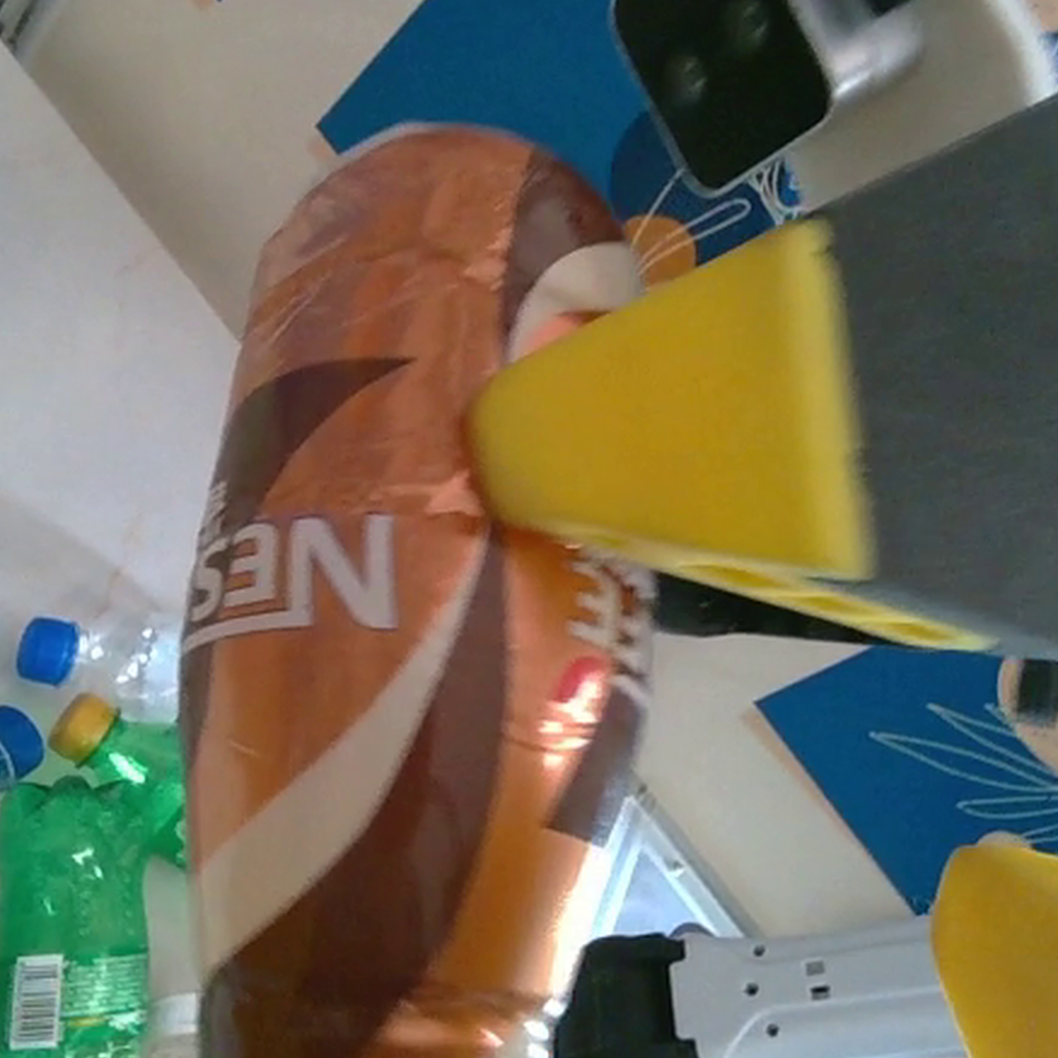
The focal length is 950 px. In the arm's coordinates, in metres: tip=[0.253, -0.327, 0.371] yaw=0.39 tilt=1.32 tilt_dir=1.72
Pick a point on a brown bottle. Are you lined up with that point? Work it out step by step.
Brown bottle: pixel (387, 696)
Where the gripper would land, going straight down: (429, 912)
Gap right in the image: about -0.011 m
Gap up in the image: about 0.018 m
Image right, in the arm's axes = (cos(yaw), sin(yaw)) = (cos(0.39), sin(0.39)) = (0.925, 0.380)
Image up, in the arm's axes = (-sin(yaw), cos(yaw)) = (-0.380, 0.925)
Move = gap right * image right + gap up * image up = -0.011 * (0.925, 0.380) + 0.018 * (-0.380, 0.925) = (-0.017, 0.012) m
Target = tip + move = (0.253, -0.327) + (-0.017, 0.012) = (0.236, -0.315) m
Length of the move = sqrt((-0.017)^2 + 0.012^2) = 0.021 m
Lined up (within 0.02 m)? 0.021 >= 0.02, so no
